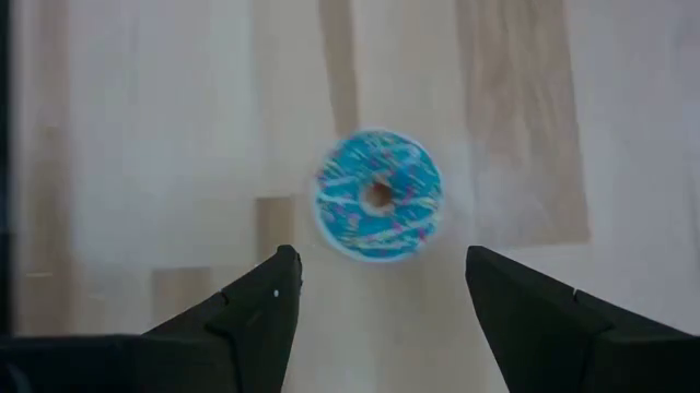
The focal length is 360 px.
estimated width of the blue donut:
0.046 meters.
